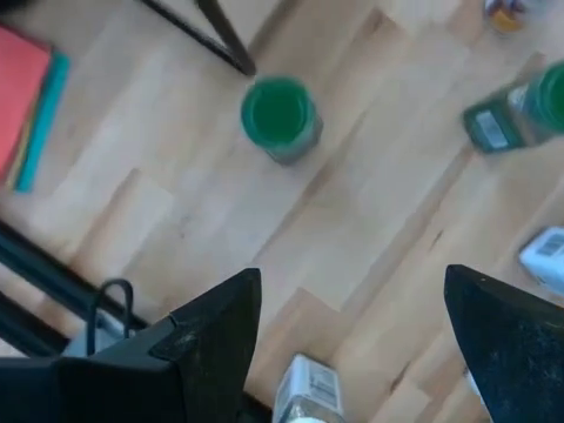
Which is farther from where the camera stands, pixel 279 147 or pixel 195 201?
pixel 195 201

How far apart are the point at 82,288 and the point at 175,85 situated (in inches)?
7.63

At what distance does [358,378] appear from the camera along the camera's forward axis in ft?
1.12

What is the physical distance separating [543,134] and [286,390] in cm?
25.8

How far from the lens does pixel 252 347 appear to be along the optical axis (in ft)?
0.32

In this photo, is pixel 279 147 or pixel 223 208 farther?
pixel 223 208

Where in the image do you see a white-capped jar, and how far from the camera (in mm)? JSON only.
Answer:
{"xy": [306, 394], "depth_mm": 275}

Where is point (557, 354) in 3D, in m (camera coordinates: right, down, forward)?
(0.045, 0.024, 0.058)

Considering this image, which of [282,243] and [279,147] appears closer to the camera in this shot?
[279,147]

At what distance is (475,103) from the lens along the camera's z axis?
31.1 cm

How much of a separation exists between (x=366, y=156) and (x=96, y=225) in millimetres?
243

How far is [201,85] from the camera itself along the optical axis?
33.0 centimetres

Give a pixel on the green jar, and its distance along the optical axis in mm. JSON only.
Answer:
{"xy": [279, 113], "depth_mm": 220}

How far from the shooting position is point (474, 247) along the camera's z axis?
0.32 metres

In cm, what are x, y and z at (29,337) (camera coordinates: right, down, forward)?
(-21.8, 11.0, 34.6)

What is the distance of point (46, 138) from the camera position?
0.35m

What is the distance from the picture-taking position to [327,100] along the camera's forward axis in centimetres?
32.2

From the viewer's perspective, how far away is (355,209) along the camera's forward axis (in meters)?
0.33

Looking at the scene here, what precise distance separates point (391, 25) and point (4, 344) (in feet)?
1.44
